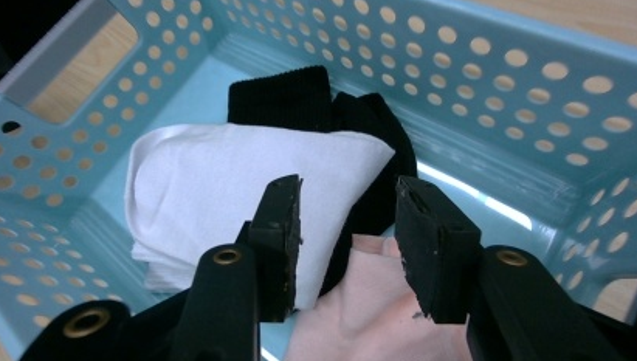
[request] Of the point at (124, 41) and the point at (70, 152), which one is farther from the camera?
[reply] The point at (124, 41) sits farther back.
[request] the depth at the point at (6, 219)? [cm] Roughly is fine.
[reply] It's roughly 20cm from the lens.
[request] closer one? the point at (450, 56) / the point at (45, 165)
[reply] Looks like the point at (450, 56).
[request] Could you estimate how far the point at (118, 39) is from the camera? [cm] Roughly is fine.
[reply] I'd say 31cm.
